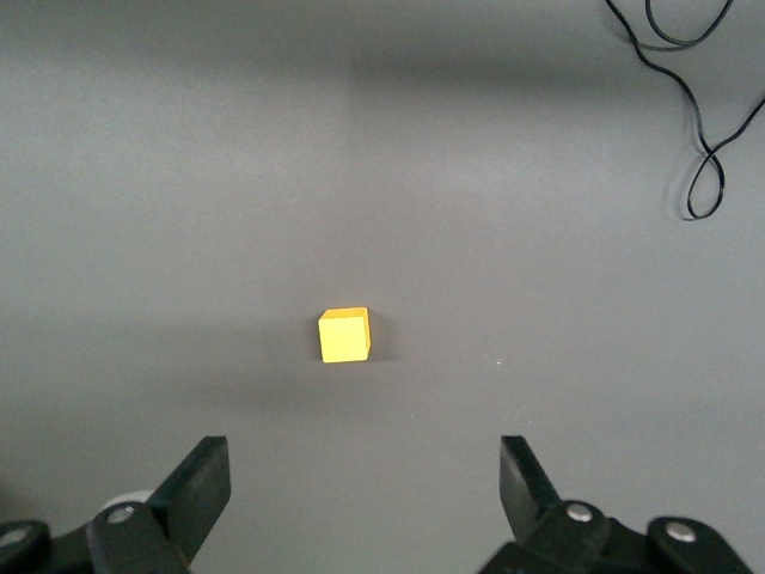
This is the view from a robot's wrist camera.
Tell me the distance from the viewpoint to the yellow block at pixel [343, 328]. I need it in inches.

Maybe 20.1 in.

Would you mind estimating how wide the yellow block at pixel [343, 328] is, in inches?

Somewhere near 2.1 in.

